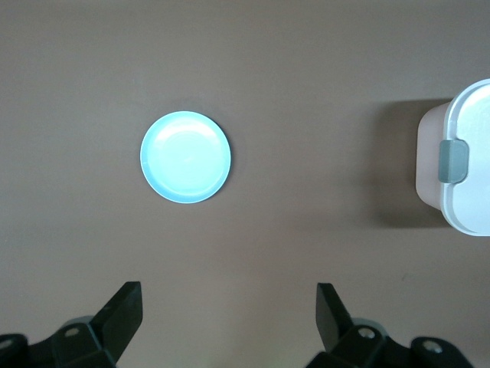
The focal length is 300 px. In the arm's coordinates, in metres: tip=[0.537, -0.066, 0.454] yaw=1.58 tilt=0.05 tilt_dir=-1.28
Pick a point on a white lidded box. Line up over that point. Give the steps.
White lidded box: at (467, 160)
Spot straight below the gripper: (252, 194)
Error right in the picture ≈ 0.326 m
Error up in the picture ≈ 0.067 m
Picture right, in the arm's axes = (cos(yaw), sin(yaw)) = (cos(1.58), sin(1.58)) = (-0.009, 1.000)
Picture up, in the arm's axes = (-sin(yaw), cos(yaw)) = (-1.000, -0.009)
Move = error right · picture right + error up · picture up = 0.326 · (-0.009, 1.000) + 0.067 · (-1.000, -0.009) = (-0.070, 0.325) m
New position = tip + move = (0.537, -0.066) + (-0.070, 0.325) = (0.467, 0.259) m
Length of the move = √((-0.070)² + 0.325²) = 0.332 m
Lined up to begin with (within 0.02 m)? 0.332 ≥ 0.02, so no
